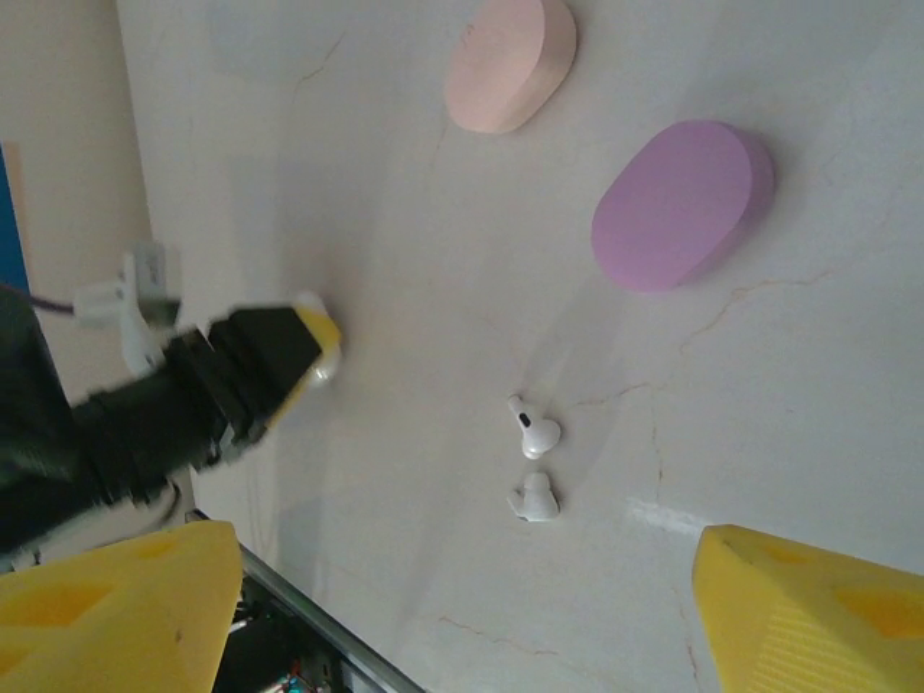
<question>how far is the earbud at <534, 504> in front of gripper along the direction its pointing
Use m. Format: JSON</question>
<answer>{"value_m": 0.129}</answer>
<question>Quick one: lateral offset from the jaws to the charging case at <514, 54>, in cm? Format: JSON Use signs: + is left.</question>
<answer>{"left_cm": -1.8}</answer>
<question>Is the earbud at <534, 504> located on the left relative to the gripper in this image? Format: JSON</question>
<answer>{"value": false}</answer>
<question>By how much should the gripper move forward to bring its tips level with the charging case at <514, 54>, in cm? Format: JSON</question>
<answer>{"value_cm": 16.8}</answer>
